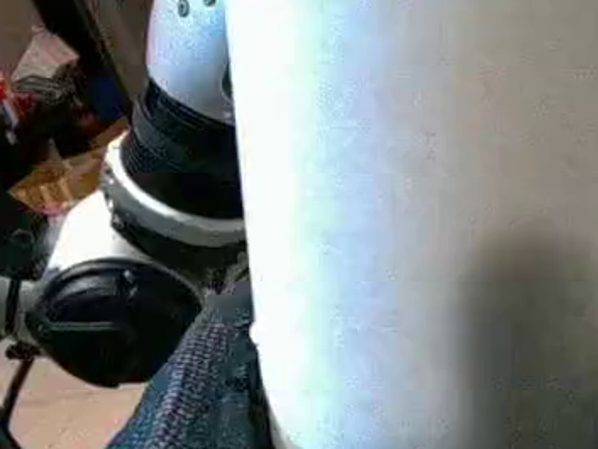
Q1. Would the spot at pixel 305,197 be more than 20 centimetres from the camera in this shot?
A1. no

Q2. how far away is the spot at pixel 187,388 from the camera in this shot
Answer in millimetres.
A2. It's 75 millimetres away.

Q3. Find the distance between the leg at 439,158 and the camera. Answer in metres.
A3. Close to 0.057 metres.

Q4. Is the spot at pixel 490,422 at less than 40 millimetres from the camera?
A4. no

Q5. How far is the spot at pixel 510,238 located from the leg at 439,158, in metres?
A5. 0.010 metres

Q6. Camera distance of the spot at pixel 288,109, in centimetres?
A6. Maybe 6.2 centimetres.

